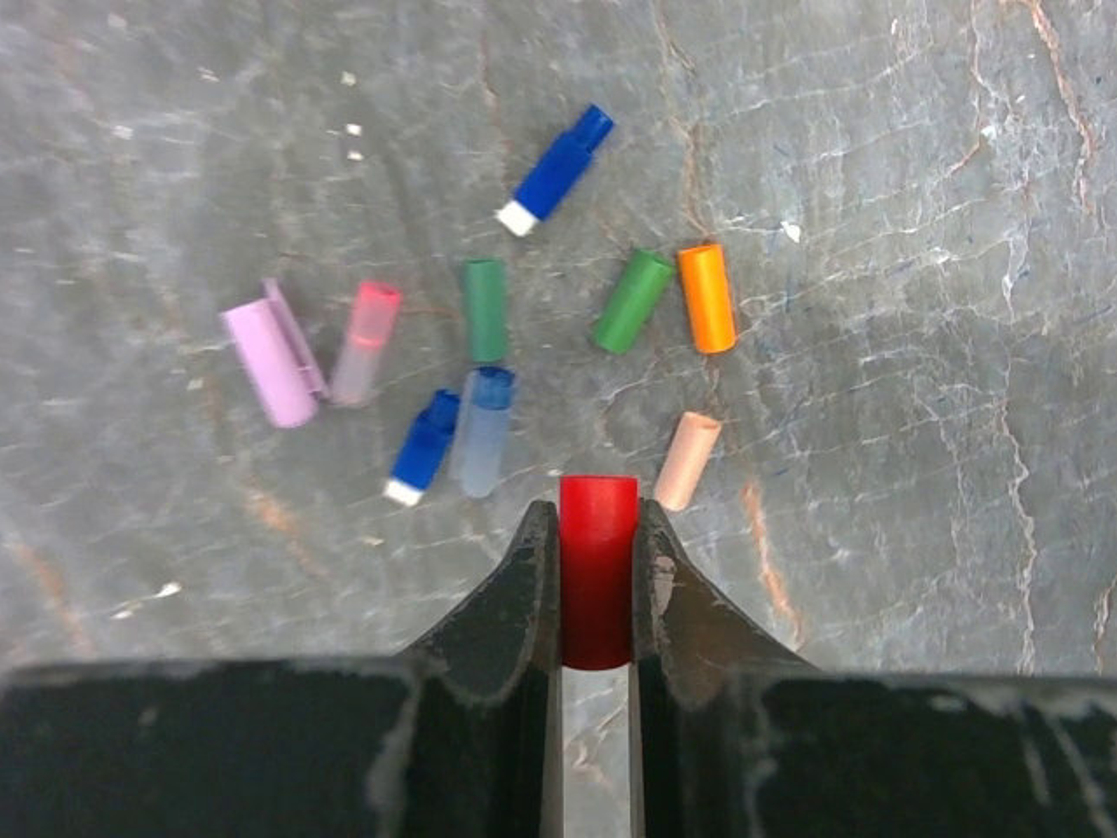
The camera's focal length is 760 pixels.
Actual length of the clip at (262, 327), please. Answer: 0.038 m.
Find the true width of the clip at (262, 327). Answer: Probably around 0.019 m.
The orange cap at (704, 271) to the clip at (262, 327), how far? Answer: About 0.131 m apart.
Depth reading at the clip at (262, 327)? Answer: I'd estimate 0.223 m.
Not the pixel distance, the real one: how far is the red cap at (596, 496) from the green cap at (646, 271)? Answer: 0.113 m
